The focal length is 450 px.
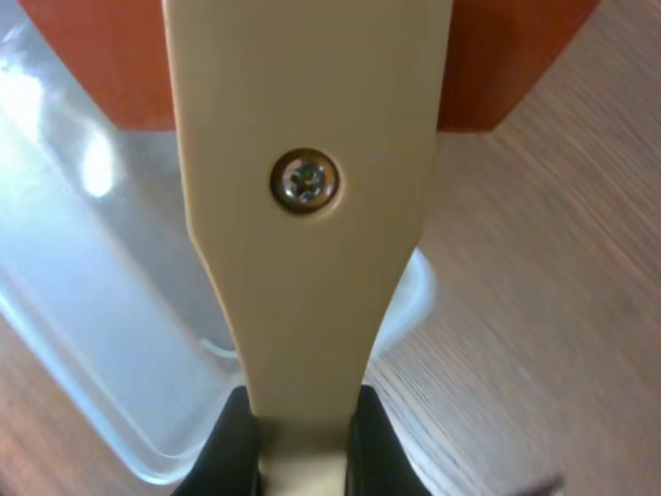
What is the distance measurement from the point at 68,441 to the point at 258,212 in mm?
386

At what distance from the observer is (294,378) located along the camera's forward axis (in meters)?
0.07

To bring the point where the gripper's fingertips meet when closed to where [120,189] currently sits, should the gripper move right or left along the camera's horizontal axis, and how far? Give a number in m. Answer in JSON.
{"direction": "left", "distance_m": 0.144}

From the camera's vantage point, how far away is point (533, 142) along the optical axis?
269 mm

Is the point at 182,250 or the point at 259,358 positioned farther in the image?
the point at 182,250

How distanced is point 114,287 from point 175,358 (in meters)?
0.07

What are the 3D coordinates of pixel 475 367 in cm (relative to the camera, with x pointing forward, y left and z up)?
(29.1, -9.2, -7.6)

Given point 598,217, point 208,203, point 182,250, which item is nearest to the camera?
point 208,203

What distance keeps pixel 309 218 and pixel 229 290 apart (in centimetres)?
1.7

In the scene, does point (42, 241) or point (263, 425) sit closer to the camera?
point (263, 425)

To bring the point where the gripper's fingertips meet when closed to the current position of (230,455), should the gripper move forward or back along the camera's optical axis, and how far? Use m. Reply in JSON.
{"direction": "back", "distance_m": 0.028}

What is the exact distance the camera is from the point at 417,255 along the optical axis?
286mm

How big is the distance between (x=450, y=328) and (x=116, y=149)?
0.850ft

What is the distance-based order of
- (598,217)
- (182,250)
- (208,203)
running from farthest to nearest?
(182,250)
(598,217)
(208,203)

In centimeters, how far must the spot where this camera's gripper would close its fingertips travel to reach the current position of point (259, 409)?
1.8

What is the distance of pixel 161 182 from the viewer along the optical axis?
30.5 cm

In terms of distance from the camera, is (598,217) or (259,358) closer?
(259,358)

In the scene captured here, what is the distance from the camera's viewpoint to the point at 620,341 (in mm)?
277

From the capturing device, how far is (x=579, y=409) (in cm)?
28.6

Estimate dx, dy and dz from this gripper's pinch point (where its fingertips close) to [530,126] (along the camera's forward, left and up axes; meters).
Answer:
(0.173, -0.123, 0.106)

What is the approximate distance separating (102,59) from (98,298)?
31.0cm

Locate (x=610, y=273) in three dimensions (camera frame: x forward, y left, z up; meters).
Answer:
(0.273, -0.163, -0.015)

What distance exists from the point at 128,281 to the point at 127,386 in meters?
0.08

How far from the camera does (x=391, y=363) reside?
298 mm

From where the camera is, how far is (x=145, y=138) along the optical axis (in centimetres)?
30.2

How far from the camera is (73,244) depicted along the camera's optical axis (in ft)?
1.05

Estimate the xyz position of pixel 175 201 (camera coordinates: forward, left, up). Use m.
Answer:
(0.305, 0.109, 0.032)
